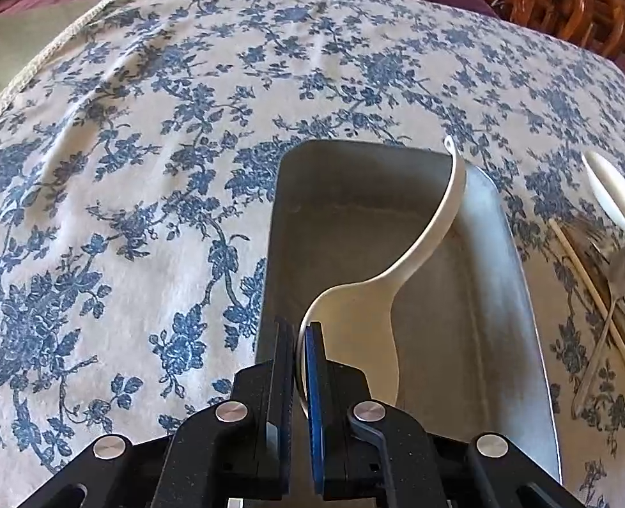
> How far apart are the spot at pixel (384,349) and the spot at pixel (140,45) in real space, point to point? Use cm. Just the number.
41.1
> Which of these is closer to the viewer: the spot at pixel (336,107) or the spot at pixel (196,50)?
spot at pixel (336,107)
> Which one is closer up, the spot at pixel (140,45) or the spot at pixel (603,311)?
spot at pixel (603,311)
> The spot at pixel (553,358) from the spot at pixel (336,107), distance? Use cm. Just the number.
25.9
